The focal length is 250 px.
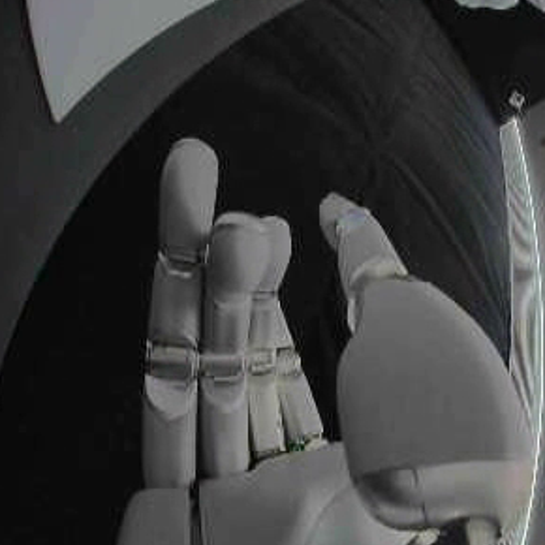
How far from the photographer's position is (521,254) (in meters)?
1.404

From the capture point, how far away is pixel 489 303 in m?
1.145

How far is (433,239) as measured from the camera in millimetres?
942

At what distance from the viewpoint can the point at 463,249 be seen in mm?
1071

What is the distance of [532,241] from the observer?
1.349 m

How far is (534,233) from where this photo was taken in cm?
135.1
